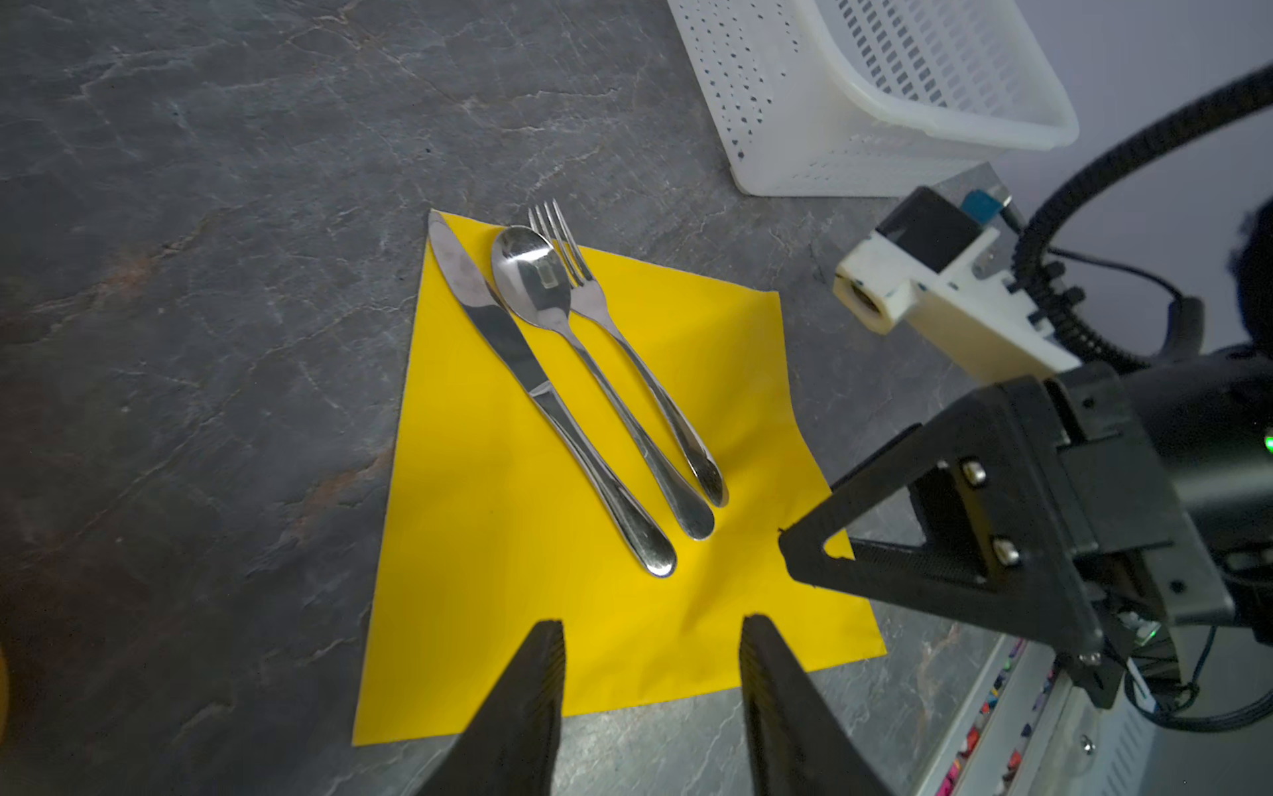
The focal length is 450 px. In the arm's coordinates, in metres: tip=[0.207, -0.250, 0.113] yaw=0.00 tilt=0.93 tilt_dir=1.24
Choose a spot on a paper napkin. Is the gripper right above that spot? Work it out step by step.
Paper napkin: at (483, 538)
Where the gripper would land: (539, 623)
Gap right in the picture ≈ -0.026 m
Gap up in the picture ≈ 0.029 m
Picture right, in the arm's axes = (cos(yaw), sin(yaw)) = (cos(0.00), sin(0.00)) = (1.000, 0.000)
Picture up, in the arm's axes = (-sin(yaw), cos(yaw)) = (0.000, 1.000)
Move = gap right · picture right + gap up · picture up = -0.026 · (1.000, 0.000) + 0.029 · (0.000, 1.000) = (-0.026, 0.029) m
Target = tip + move = (0.207, -0.250) + (-0.026, 0.029) = (0.181, -0.221) m
Length of the move = √((-0.026)² + 0.029²) = 0.039 m
Lined up (within 0.02 m)? 0.039 ≥ 0.02, so no
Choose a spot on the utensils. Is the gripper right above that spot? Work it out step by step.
Utensils: at (620, 416)
Where the gripper would land: (539, 623)
Gap right in the picture ≈ 0.031 m
Gap up in the picture ≈ 0.084 m
Picture right, in the arm's axes = (cos(yaw), sin(yaw)) = (cos(0.00), sin(0.00)) = (1.000, 0.000)
Picture up, in the arm's axes = (-sin(yaw), cos(yaw)) = (0.000, 1.000)
Move = gap right · picture right + gap up · picture up = 0.031 · (1.000, 0.000) + 0.084 · (0.000, 1.000) = (0.031, 0.084) m
Target = tip + move = (0.207, -0.250) + (0.031, 0.084) = (0.238, -0.166) m
Length of the move = √(0.031² + 0.084²) = 0.090 m
Lined up (within 0.02 m)? 0.090 ≥ 0.02, so no
